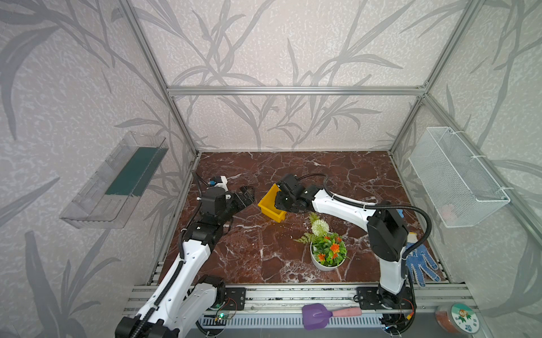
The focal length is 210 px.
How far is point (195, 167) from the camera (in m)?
1.180
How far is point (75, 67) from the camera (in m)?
0.567
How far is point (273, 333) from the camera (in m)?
0.693
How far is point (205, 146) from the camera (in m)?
1.258
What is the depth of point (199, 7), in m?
0.738
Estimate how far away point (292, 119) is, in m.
1.117
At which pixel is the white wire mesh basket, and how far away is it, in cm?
(461, 197), 77.9 cm
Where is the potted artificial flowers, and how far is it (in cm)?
(329, 249), 68.5 cm
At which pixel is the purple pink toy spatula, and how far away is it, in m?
(316, 315), 0.706 m
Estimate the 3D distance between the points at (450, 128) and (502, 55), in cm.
25.5
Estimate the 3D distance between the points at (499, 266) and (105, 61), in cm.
140.9
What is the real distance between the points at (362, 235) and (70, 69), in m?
1.125
